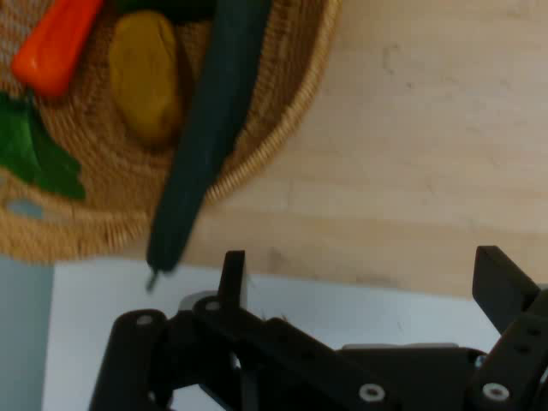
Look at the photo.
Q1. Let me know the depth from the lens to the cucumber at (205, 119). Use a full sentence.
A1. The camera's distance to the cucumber at (205, 119) comes out to 31.3 centimeters.

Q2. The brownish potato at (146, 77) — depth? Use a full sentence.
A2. The distance from the camera to the brownish potato at (146, 77) is 33.7 centimeters.

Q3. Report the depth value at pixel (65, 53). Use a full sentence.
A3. Seen from the camera, pixel (65, 53) lies at a depth of 36.5 centimeters.

